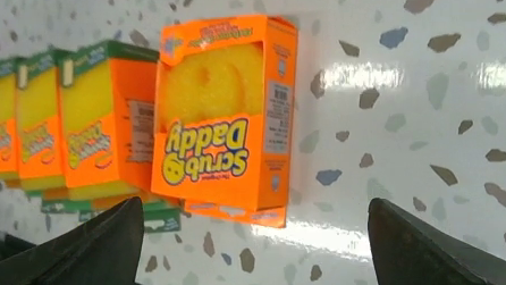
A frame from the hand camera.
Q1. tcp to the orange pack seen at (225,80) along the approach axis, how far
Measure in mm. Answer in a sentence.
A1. The along-axis distance from the fingertips to the orange pack seen at (225,80) works out to 165 mm.

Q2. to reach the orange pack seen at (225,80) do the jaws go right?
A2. No.

